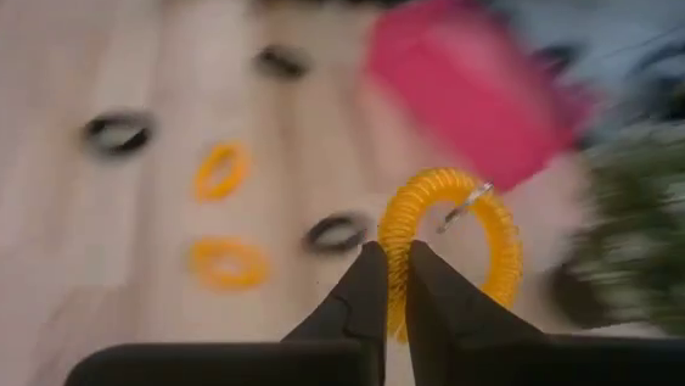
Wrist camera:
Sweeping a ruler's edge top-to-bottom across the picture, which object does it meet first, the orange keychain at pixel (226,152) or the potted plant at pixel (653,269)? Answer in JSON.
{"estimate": "the orange keychain"}
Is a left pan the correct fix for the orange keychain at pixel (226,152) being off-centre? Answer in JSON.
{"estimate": "yes"}
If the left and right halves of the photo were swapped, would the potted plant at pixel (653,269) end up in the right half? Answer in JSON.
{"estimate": "no"}
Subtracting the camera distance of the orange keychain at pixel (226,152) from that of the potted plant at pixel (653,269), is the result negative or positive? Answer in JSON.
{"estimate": "negative"}
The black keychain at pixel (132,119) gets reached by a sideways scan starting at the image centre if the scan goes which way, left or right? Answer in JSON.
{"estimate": "left"}
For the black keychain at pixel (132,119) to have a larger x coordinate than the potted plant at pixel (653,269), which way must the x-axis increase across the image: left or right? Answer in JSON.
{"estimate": "left"}
